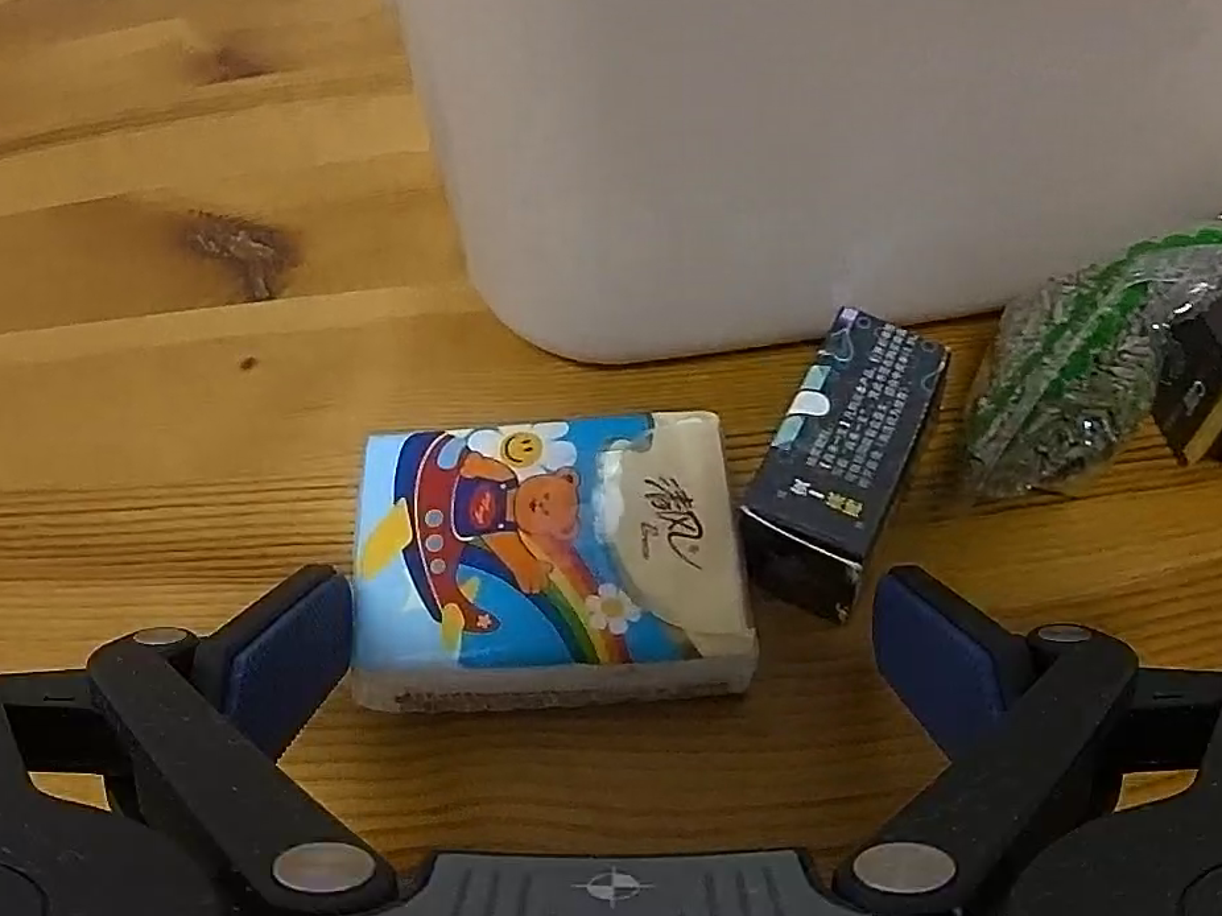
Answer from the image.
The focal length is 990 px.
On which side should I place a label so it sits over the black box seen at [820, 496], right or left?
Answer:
right
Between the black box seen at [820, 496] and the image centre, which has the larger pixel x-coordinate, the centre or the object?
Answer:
the object
